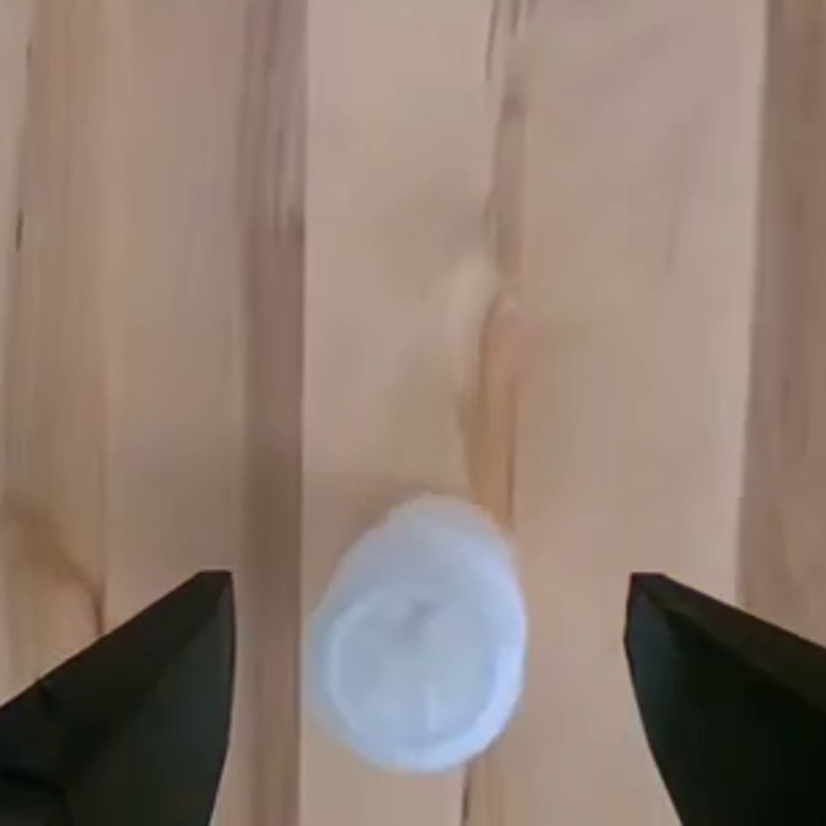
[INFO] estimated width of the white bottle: 32 mm
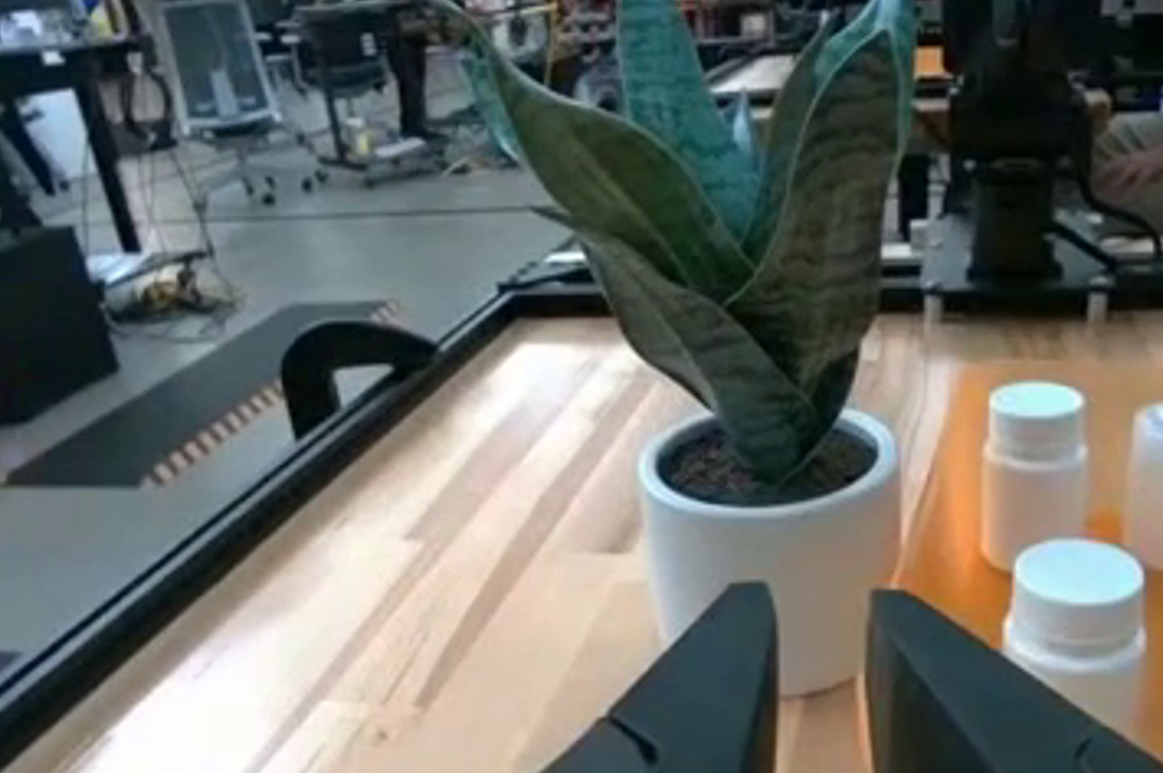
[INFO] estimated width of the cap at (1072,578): 34 mm
